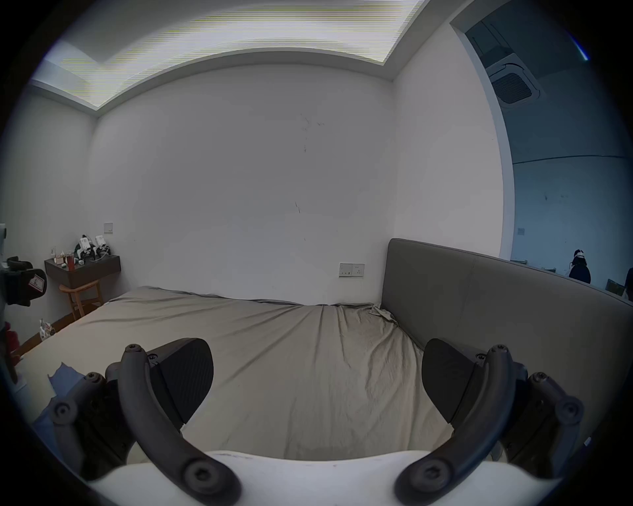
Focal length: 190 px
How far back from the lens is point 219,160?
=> Its depth is about 1.063 m.
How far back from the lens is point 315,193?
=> Its depth is about 1.172 m.
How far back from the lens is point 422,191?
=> Its depth is about 0.940 m.
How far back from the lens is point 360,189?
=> Its depth is about 1.195 m.
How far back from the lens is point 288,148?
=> Its depth is about 1.104 m.
